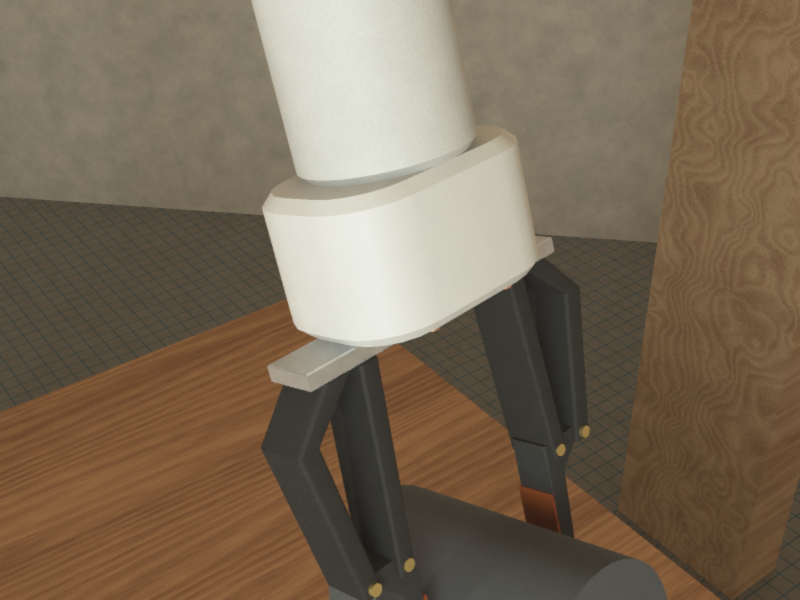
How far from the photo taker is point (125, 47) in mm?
2763

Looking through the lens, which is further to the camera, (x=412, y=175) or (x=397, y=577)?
(x=397, y=577)

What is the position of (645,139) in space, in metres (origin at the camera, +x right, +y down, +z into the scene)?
(0.606, -0.396, 2.692)

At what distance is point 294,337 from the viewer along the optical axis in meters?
1.18

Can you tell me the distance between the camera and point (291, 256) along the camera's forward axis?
1.084 ft

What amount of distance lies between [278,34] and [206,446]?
772mm

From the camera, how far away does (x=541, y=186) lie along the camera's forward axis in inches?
110.48

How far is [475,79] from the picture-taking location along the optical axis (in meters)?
2.67

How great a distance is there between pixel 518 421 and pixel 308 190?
0.13 metres

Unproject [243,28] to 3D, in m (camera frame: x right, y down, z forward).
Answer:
(-0.386, -0.669, 2.687)

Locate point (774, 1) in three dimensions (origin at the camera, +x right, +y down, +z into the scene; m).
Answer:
(0.478, -0.381, 1.392)

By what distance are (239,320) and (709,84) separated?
2.488 feet

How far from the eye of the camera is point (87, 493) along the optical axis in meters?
0.99

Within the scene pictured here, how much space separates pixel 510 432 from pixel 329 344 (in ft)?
0.34

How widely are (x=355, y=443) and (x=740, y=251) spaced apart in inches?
52.74

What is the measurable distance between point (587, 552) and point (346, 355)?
0.11 metres

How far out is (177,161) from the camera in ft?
9.60

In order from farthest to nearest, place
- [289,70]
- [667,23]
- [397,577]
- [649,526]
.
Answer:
1. [667,23]
2. [649,526]
3. [397,577]
4. [289,70]

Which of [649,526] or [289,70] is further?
[649,526]

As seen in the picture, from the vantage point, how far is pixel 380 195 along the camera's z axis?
12.23 inches

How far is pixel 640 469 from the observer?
1.95 metres

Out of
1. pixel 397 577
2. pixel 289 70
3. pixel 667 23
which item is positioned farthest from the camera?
pixel 667 23
